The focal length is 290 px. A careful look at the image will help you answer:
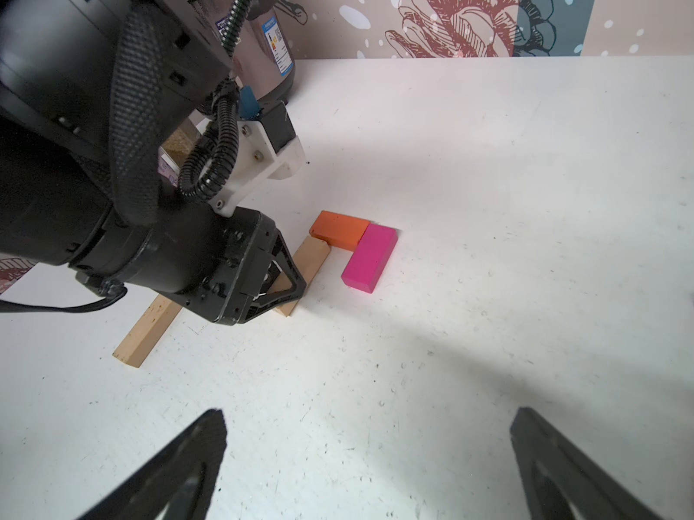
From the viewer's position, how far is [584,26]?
351 millimetres

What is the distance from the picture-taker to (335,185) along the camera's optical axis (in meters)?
0.356

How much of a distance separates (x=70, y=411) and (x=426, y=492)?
0.329 meters

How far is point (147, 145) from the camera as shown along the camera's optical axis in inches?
4.13

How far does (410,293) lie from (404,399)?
79 mm

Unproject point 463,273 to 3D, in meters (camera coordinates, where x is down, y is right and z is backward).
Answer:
(0.011, 0.100, -0.241)

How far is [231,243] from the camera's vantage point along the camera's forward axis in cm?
18.4

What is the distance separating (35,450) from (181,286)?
0.256 m

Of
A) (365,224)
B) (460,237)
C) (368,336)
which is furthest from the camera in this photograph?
(365,224)

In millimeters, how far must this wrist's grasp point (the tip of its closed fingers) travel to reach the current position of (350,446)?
126

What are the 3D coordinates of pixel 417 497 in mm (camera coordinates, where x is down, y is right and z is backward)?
(133, 43, -174)

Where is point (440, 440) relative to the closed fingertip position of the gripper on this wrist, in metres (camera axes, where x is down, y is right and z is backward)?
(0.059, 0.053, -0.089)

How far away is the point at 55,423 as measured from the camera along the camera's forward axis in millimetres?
294

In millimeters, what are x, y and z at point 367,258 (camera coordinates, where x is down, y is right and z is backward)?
(-2, 20, -262)

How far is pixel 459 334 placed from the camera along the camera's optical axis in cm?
21.6

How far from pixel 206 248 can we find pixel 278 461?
146mm

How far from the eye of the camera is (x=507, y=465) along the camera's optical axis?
0.167 m

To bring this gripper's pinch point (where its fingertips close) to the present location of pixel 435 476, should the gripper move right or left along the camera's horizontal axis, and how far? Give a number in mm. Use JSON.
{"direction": "right", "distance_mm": 47}

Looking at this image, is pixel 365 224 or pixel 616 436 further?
pixel 365 224

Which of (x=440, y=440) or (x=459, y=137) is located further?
(x=459, y=137)

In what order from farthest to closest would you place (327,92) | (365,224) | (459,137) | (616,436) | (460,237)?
1. (327,92)
2. (459,137)
3. (365,224)
4. (460,237)
5. (616,436)

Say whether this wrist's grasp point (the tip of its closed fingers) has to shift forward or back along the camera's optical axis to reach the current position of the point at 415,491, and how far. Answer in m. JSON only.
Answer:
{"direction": "forward", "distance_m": 0.080}

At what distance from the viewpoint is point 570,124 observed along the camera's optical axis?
0.292 meters

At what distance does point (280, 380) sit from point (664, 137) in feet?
1.314

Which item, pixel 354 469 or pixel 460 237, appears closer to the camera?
pixel 354 469

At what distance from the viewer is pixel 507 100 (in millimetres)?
344

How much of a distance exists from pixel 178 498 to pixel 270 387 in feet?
0.542
